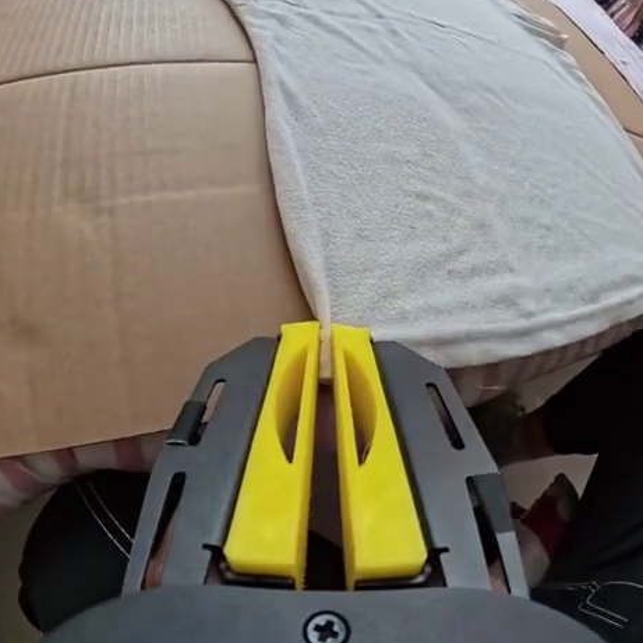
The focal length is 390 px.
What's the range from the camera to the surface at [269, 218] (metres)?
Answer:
It's roughly 0.266m from the lens.
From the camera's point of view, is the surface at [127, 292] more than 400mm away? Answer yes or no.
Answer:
no
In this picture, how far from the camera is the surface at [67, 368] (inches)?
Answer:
I'd estimate 7.6in.
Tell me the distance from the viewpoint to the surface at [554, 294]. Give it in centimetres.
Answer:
32.3cm or so.
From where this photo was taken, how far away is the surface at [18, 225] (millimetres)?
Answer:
The camera is 209mm from the surface at [18, 225].
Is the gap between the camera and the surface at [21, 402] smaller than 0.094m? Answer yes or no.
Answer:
no
